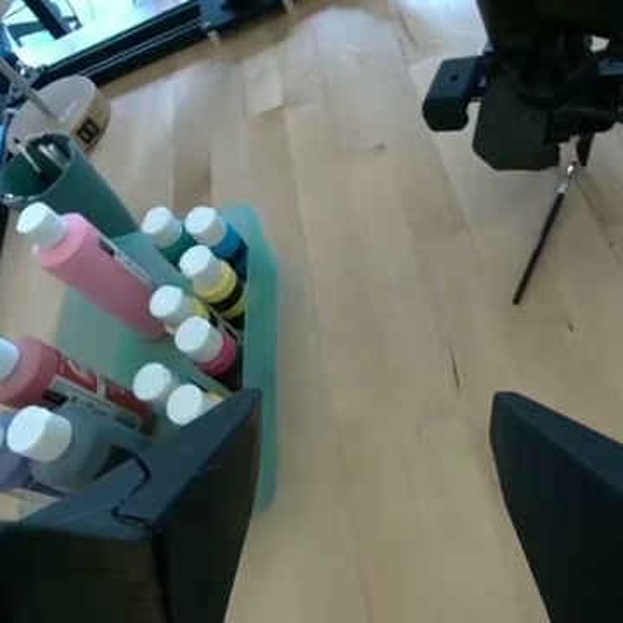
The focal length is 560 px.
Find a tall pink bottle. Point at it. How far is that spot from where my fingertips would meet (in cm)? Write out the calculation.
Where the fingertips would meet: at (375, 415), depth ≈ 11.0 cm
Tall pink bottle: at (78, 256), depth ≈ 42.1 cm
Ahead = object depth − fingertip depth = 42.1 − 11.0 = 31.1 cm
Right of the fingertips ≈ -19.5 cm
Down from the fingertips ≈ -6.5 cm
Straight-line distance = √(ahead² + right² + down²) = √(31.1² + (-19.5)² + (-6.5)²) = 37.3 cm
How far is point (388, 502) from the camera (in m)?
0.390
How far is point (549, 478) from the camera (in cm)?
8.3
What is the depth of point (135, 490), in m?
0.066
